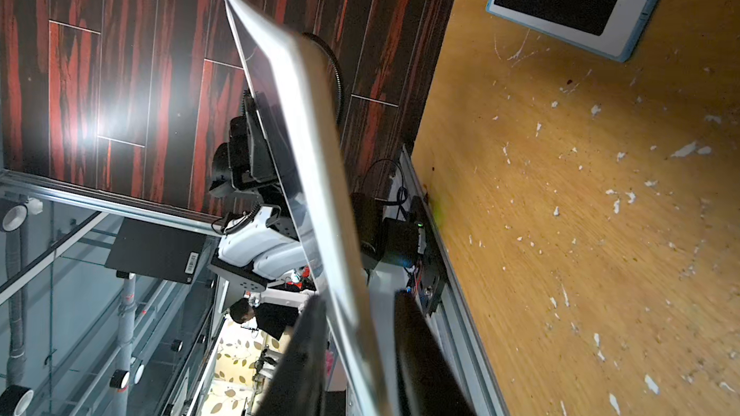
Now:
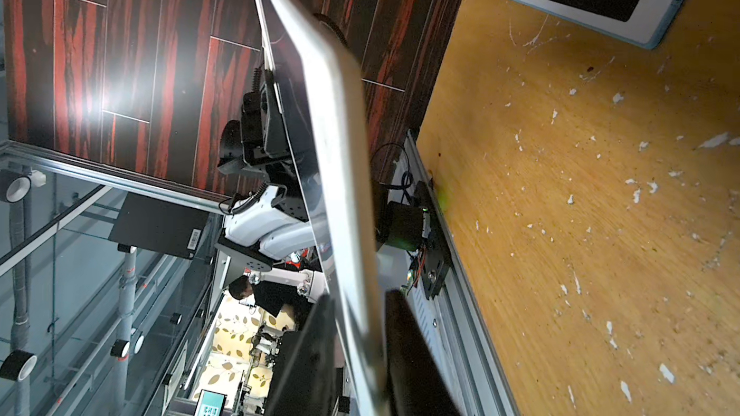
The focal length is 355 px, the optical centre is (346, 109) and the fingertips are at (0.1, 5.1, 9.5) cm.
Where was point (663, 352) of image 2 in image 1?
[647, 363]
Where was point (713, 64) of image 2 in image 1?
[680, 76]
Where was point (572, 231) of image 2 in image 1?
[559, 243]
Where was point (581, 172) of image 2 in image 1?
[565, 183]
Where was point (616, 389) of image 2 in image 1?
[605, 402]
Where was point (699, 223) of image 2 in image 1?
[674, 232]
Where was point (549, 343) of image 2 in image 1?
[541, 357]
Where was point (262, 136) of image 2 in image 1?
[248, 160]
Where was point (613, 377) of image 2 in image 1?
[602, 390]
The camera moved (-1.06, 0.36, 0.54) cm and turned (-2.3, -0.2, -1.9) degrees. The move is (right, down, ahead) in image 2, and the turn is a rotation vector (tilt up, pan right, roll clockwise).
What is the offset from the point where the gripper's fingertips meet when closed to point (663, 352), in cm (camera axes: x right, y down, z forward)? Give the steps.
Match in image 1: (647, 363)
Lens distortion: small
Without the rotation = (647, 363) rotated by (2.3, 0.2, 1.9) degrees = (633, 352)
Parallax in x = 633 - 663 = -30 px
Pixels from centre = 633 - 346 = 287 px
Depth = (focal length * move right - pixels from centre * move ahead) / parallax = (355 * (-1.06) - 287 * 0.54) / (-30) = (-376.3 - 154.98) / (-30) = -531.28 / (-30) = 17.7 cm
Right of the camera: about 15.8 cm
Down from the camera: about 11.4 cm
Offset = (right, down, depth) - fingertips = (15.8, 11.4, 17.7) - (0.1, 5.1, 9.5) = (15.7, 6.3, 8.2) cm
Between the fingers? no
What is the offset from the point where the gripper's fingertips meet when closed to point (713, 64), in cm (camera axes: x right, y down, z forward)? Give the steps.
Match in image 1: (680, 76)
Lens distortion: small
Without the rotation = (680, 76) rotated by (2.3, 0.2, 1.9) degrees = (685, 73)
Parallax in x = 685 - 713 = -28 px
Pixels from centre = 685 - 346 = 339 px
Depth = (focal length * move right - pixels from centre * move ahead) / parallax = (355 * (-1.06) - 339 * 0.54) / (-28) = (-376.3 - 183.06) / (-28) = -559.36 / (-28) = 20.0 cm
Right of the camera: about 20.8 cm
Down from the camera: about -2.4 cm
Offset = (right, down, depth) - fingertips = (20.8, -2.4, 20.0) - (0.1, 5.1, 9.5) = (20.7, -7.5, 10.5) cm
Between the fingers? no
